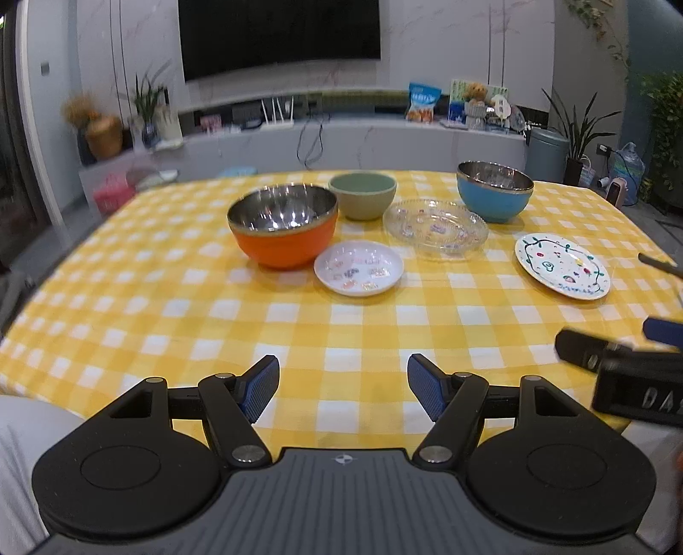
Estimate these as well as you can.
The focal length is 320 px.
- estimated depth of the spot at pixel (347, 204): 16.6 inches
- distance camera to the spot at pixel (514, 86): 59.6 inches
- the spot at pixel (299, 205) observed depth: 15.1 inches
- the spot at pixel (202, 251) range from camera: 16.0 inches
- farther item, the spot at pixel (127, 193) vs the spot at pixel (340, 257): the spot at pixel (127, 193)
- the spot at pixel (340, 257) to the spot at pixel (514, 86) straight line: 78.8 inches
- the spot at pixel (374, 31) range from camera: 52.9 inches
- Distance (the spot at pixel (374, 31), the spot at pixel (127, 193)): 66.4 inches
